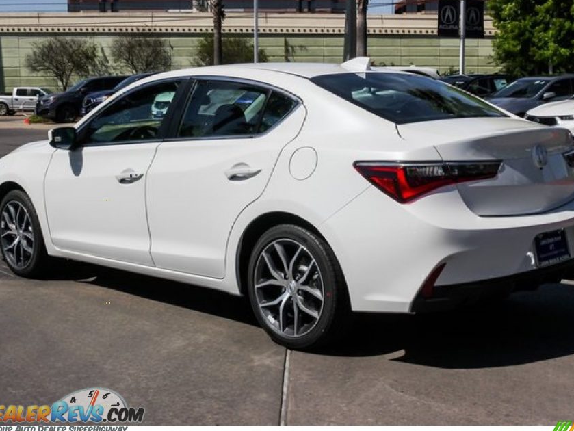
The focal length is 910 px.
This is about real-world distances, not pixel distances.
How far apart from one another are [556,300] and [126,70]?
5791cm

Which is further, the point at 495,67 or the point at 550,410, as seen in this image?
the point at 495,67

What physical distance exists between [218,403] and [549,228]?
2.01 metres

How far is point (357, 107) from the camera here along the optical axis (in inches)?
199

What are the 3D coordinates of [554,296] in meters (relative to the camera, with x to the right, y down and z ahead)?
(1.89, 0.57, 6.40)

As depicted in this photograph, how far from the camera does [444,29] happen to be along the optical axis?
35974 mm

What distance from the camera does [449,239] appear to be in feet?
14.8

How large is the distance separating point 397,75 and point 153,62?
187 feet

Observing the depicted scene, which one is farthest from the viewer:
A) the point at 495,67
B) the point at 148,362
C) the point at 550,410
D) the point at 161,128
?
the point at 495,67

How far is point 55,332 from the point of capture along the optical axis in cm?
562

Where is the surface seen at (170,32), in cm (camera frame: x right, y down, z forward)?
(-802, -1254, 6201)

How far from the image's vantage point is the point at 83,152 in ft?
21.0

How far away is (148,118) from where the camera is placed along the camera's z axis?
6.08m

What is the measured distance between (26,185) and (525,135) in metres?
3.75

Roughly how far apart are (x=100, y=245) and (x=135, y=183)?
0.61m

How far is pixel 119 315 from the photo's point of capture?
236 inches

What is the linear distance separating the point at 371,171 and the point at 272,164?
2.26 feet

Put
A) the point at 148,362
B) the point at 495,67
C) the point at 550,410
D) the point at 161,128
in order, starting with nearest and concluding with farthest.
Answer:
the point at 550,410
the point at 148,362
the point at 161,128
the point at 495,67

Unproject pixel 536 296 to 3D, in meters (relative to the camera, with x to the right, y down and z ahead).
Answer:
(1.76, 0.57, 6.40)

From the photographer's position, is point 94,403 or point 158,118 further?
point 158,118

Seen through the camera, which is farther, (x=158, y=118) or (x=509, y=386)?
(x=158, y=118)

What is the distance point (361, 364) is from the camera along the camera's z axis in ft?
16.1

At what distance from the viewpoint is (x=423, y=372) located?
15.7ft
